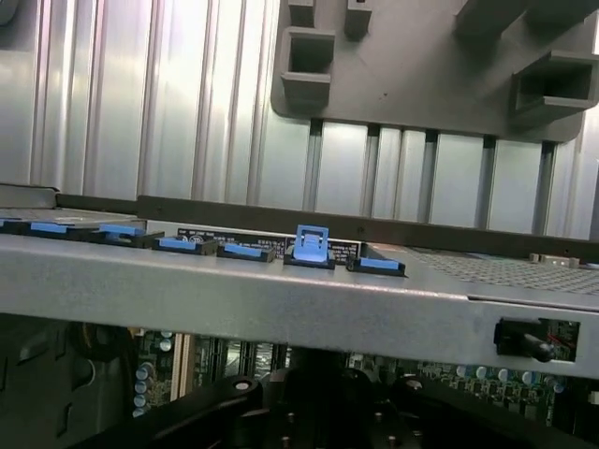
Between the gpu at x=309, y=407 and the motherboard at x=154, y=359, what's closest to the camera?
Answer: The gpu
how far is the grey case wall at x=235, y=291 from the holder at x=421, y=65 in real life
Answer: 221 mm
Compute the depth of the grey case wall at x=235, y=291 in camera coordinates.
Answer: 89 mm
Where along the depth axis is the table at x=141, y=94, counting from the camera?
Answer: 256 mm
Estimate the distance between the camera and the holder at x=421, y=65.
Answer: 244 mm
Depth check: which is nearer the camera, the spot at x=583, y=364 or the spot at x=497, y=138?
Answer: The spot at x=583, y=364
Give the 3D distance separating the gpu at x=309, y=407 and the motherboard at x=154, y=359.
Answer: 186 mm
